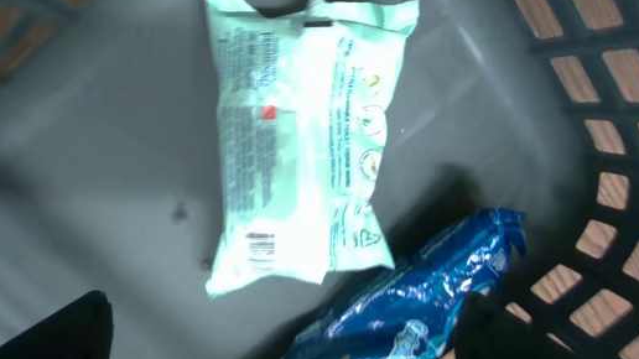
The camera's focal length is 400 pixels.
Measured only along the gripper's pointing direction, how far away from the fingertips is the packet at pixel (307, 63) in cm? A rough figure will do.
8 cm
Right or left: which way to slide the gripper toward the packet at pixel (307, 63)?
right
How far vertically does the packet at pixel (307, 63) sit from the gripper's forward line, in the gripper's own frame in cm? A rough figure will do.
4 cm up
